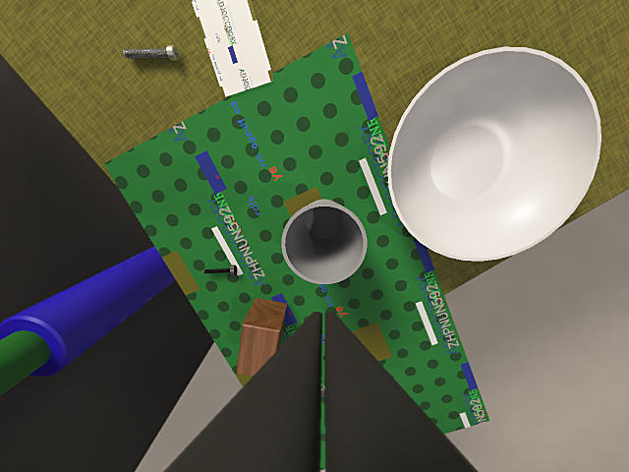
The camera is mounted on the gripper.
measured distance the bowl seen at 494,153 to the bolt seen at 220,270: 32cm
more distant of the bowl seen at 494,153 / pixel 546,425: pixel 546,425
farther of the bolt seen at 220,270 and the card seen at 234,44: the bolt
